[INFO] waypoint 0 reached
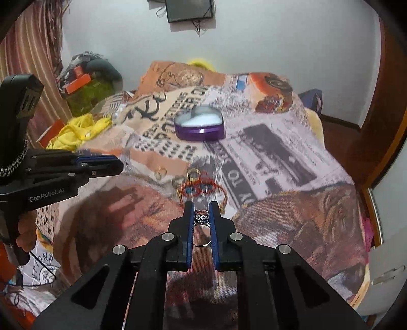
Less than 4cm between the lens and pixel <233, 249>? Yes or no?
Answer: No
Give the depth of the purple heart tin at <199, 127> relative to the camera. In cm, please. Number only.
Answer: 27.6
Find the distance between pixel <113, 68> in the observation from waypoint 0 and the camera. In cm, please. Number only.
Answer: 128.7
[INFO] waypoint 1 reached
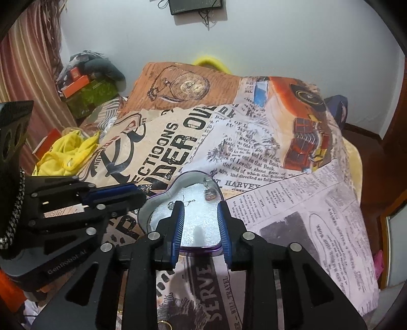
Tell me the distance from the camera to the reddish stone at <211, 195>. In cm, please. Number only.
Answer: 18.3
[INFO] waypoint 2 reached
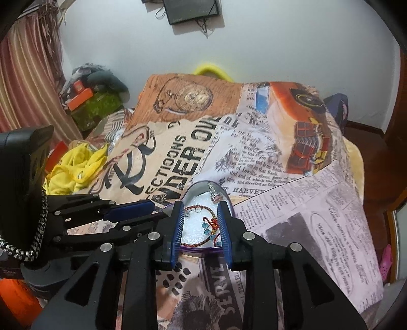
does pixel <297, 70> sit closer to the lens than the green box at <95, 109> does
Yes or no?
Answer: Yes
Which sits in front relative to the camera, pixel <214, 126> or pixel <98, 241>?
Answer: pixel <98, 241>
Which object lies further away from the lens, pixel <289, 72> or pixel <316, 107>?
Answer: pixel <289, 72>
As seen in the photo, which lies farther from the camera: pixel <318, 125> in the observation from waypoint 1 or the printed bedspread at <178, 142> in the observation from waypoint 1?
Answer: pixel <318, 125> in the observation from waypoint 1
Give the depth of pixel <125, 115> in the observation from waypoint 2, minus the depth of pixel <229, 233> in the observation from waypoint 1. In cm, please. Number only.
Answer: 83.0
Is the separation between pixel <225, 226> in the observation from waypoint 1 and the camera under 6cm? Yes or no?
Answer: No
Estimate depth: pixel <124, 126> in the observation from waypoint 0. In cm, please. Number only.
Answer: 31.2
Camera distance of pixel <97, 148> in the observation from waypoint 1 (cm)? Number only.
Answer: 47.6
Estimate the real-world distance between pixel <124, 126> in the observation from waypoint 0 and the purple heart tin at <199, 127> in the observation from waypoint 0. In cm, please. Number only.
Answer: 17.1
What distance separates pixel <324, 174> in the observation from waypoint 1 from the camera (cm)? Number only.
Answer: 20.0
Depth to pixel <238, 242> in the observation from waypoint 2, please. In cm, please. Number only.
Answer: 7.6
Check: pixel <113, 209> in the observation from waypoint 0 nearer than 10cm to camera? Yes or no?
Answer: No
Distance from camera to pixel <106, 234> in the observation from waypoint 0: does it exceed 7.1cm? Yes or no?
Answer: Yes
